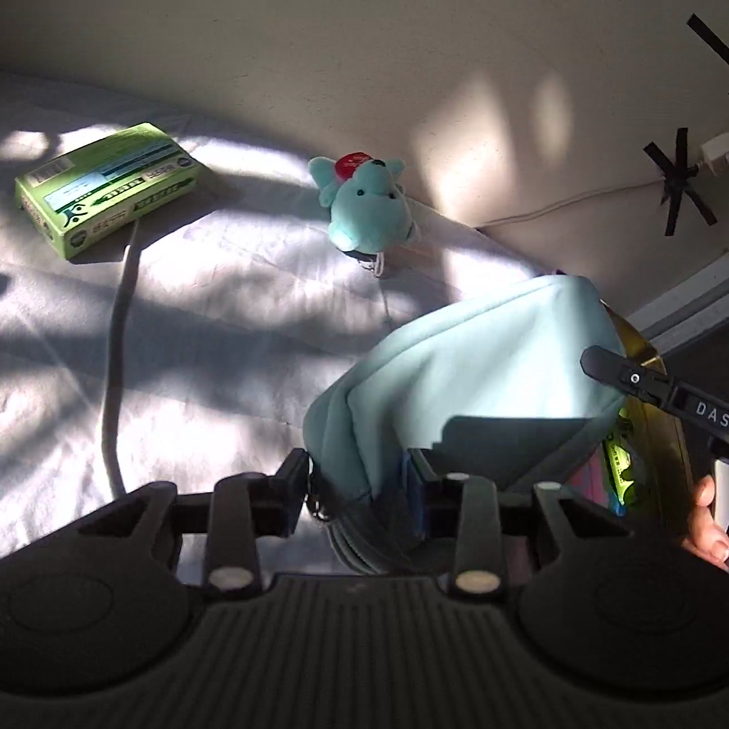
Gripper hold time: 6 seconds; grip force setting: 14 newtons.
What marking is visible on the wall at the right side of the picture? There are crossed strips of black tape on the wall.
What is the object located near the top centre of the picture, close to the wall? It is a small plush toy.
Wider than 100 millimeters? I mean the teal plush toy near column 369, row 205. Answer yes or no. no
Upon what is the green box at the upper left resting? A white sheet.
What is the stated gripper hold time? 6 seconds.
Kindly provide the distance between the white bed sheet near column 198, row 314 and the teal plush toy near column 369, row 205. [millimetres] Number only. 170
